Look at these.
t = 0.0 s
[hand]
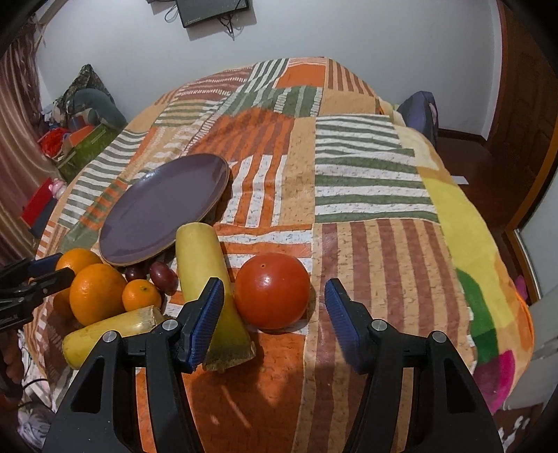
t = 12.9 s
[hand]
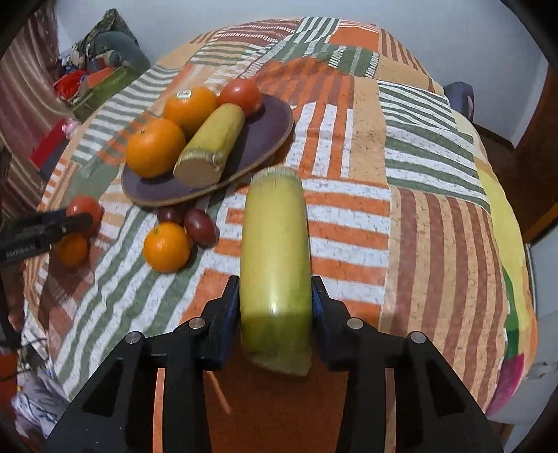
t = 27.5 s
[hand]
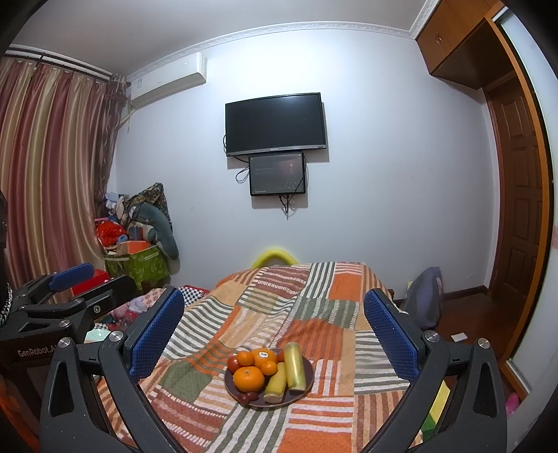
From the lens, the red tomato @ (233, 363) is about 0.40 m away.
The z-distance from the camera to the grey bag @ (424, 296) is 1.20 m.
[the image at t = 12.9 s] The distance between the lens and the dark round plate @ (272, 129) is 0.19 m.
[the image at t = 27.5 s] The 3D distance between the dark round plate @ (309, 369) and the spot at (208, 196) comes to 1.50 m.
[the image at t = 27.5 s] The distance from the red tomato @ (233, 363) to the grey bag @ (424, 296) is 1.42 m.
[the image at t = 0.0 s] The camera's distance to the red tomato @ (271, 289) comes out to 0.12 m.
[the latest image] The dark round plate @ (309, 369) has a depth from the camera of 0.39 m.
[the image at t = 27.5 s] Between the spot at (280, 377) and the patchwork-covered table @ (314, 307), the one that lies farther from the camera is the patchwork-covered table @ (314, 307).
